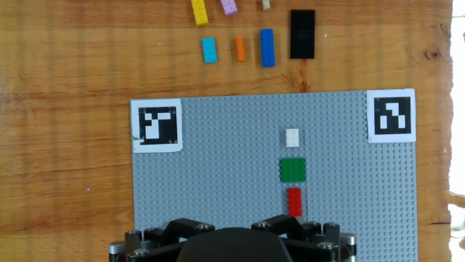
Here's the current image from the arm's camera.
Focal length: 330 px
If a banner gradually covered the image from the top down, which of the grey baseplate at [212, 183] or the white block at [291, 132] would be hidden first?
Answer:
the white block
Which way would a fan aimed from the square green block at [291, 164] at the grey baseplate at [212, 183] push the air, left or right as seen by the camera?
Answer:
left
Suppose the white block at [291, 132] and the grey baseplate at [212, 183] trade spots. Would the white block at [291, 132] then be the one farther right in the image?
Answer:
no
